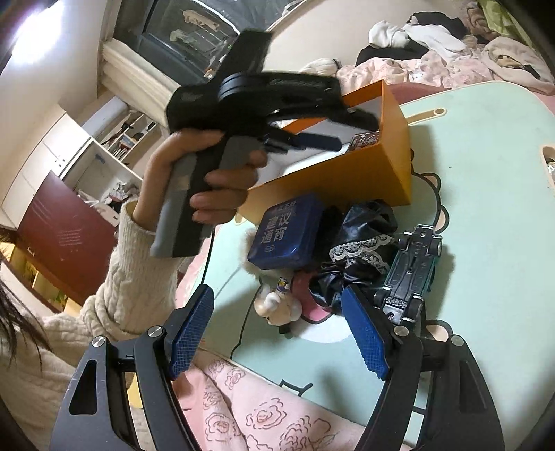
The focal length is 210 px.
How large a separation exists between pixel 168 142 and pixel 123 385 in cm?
14.6

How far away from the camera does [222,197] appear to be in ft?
0.49

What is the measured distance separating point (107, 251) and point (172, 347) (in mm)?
1783

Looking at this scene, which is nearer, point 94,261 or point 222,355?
point 222,355

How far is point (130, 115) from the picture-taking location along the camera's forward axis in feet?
6.21

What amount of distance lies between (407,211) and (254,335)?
18.0 cm

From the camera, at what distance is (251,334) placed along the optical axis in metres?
0.20

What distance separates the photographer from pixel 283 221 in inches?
7.16

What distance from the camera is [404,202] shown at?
15.1 cm

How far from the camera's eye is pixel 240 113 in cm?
12.7

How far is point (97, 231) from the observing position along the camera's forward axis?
50.40 inches

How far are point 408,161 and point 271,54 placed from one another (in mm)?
1412

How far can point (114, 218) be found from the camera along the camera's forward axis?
1.48 metres

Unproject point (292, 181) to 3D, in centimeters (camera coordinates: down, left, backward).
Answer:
(-4.6, -1.5, -18.8)

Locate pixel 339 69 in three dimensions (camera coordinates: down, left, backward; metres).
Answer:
(-0.896, -0.347, -0.885)

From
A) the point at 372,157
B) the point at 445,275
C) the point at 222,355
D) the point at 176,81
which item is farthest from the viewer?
the point at 176,81
